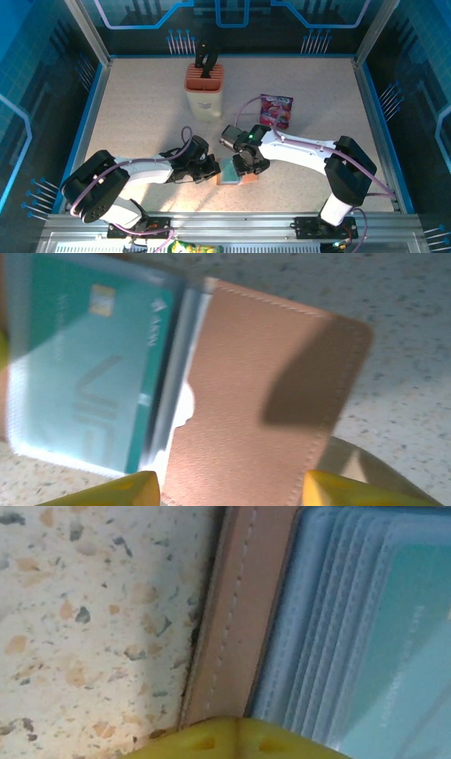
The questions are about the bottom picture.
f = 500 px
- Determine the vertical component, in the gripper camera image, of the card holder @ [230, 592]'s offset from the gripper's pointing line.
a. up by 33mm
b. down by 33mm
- a. up by 33mm
